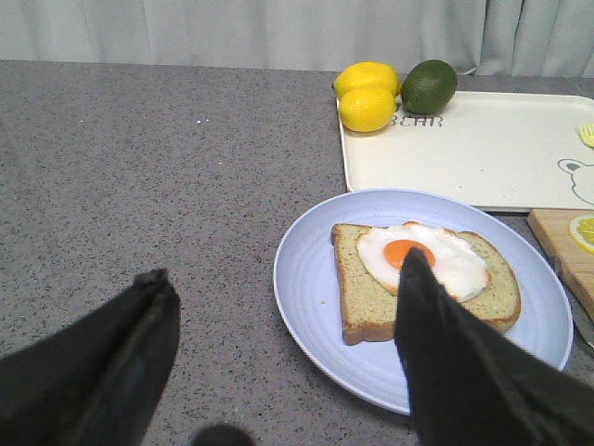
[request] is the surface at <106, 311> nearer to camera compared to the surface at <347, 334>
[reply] Yes.
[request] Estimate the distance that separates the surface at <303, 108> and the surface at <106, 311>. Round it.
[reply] 23 in.
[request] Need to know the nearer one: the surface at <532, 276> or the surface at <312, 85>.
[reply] The surface at <532, 276>.
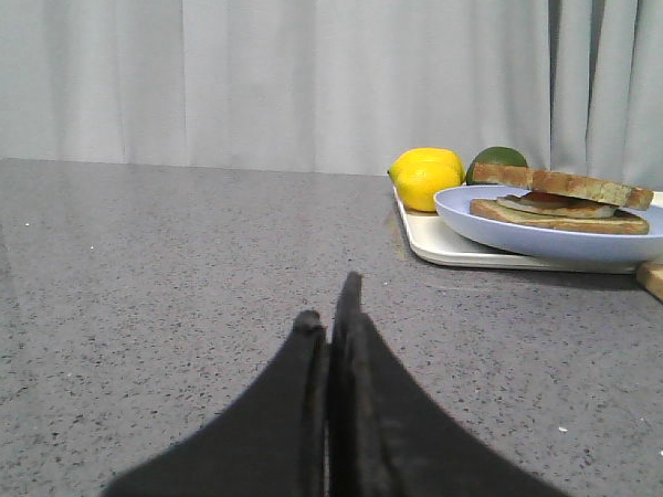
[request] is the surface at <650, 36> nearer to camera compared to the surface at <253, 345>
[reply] No.
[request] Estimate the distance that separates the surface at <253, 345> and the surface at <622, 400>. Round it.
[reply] 8 in.
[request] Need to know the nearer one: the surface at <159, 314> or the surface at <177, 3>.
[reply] The surface at <159, 314>.
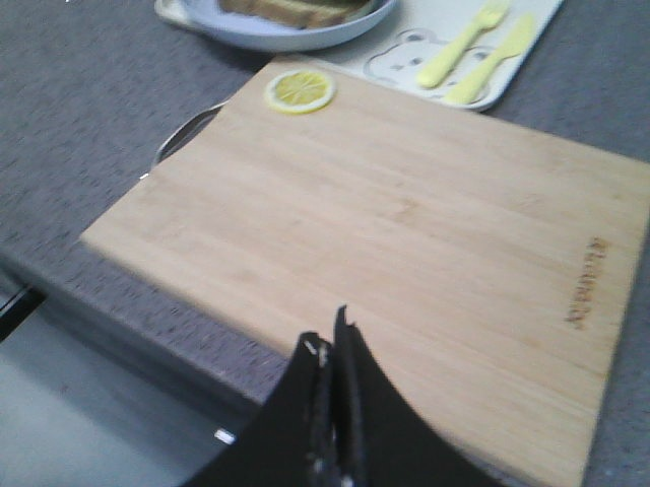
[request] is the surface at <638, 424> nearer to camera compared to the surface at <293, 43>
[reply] Yes.
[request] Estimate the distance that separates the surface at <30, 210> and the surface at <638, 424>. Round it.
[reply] 16 in.
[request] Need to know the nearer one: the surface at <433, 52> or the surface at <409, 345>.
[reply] The surface at <409, 345>.
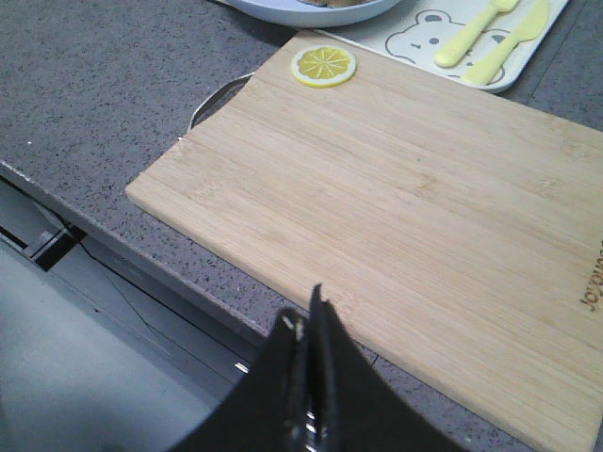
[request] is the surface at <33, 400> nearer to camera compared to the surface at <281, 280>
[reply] No.
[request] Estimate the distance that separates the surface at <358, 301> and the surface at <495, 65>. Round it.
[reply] 11 in.
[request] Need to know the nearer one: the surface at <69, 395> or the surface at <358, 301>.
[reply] The surface at <358, 301>.
